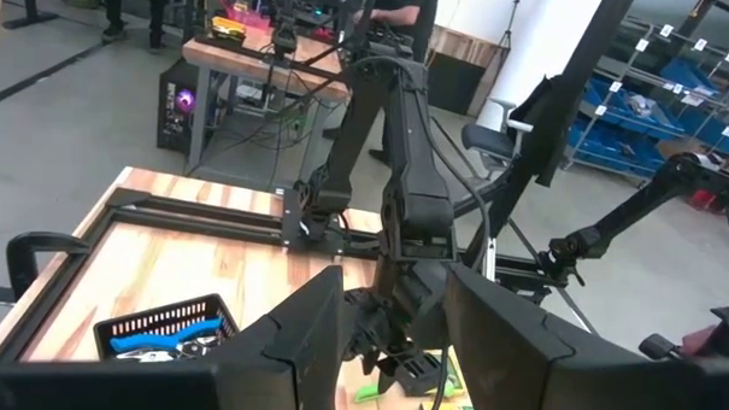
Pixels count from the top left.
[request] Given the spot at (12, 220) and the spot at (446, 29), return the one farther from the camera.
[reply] the spot at (446, 29)
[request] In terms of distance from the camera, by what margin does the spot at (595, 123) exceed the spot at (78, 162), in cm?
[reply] ~238cm
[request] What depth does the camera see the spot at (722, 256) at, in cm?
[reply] ~379cm
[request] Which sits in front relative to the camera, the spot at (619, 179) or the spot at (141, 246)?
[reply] the spot at (141, 246)
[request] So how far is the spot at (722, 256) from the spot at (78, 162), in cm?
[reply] ~544cm
